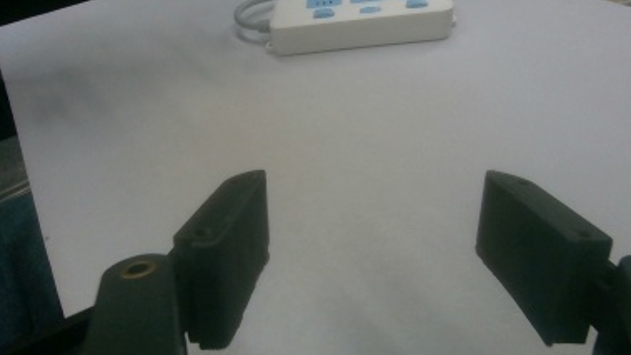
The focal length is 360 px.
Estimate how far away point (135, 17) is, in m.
0.424
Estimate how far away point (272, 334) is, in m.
0.172
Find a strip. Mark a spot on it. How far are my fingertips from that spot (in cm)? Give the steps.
Where the fingertips would meet: pixel (371, 190), depth ≈ 11.2 cm
Strip: pixel (362, 17), depth ≈ 31.3 cm
Forward = object depth - fingertip depth = 31.3 - 11.2 = 20.1 cm
Right of the fingertips ≈ 0.8 cm
Down from the fingertips ≈ -13.8 cm
Straight-line distance = sqrt(forward^2 + right^2 + down^2) = sqrt(20.1^2 + 0.8^2 + (-13.8)^2) = 24.4 cm
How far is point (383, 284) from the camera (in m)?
0.184
